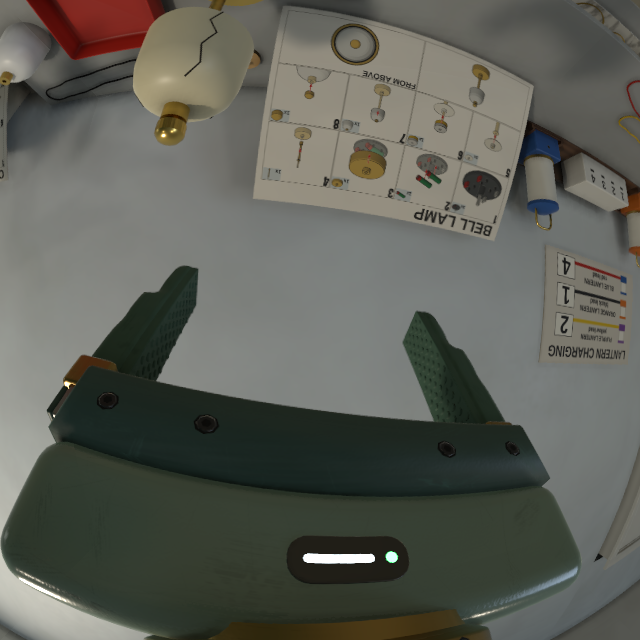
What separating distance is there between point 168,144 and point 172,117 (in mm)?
23

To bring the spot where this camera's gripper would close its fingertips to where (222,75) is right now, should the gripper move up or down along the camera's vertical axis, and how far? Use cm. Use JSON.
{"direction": "up", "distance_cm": 18.7}

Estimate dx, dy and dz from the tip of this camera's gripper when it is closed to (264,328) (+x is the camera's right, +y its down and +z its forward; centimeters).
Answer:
(-8.5, 2.0, 37.7)

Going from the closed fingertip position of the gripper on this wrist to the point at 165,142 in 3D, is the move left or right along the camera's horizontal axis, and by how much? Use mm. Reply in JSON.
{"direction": "left", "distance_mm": 119}

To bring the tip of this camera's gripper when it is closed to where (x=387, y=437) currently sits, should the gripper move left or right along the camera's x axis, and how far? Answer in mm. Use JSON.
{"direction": "right", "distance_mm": 20}

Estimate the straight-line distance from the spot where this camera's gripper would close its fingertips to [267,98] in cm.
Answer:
38.0

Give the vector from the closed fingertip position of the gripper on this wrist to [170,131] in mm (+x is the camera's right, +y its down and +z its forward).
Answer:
(-111, -142, 56)

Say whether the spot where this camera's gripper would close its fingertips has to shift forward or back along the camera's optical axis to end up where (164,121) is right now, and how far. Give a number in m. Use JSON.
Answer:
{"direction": "forward", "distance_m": 0.053}

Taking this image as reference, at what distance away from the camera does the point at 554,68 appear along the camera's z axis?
1.028 feet

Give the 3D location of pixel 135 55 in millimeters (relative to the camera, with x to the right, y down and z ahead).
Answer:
(-324, -464, 376)

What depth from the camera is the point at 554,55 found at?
0.29 m

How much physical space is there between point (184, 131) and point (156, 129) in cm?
2.4

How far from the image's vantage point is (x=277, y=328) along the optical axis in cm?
53.2

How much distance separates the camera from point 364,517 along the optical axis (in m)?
0.05

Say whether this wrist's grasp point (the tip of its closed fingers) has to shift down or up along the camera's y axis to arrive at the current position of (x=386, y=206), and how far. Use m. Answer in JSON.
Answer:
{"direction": "up", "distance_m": 0.169}

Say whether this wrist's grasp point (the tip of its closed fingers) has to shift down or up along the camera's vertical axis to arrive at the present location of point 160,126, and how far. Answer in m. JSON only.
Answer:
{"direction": "up", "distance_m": 0.147}

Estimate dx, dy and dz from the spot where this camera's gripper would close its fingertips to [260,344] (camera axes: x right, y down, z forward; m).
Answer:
(-0.091, 0.046, 0.377)

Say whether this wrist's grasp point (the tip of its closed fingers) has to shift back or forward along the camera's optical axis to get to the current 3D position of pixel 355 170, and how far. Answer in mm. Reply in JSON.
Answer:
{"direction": "forward", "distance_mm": 292}

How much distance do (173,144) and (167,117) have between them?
2.4 centimetres

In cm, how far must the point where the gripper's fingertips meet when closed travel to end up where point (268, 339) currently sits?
38.9
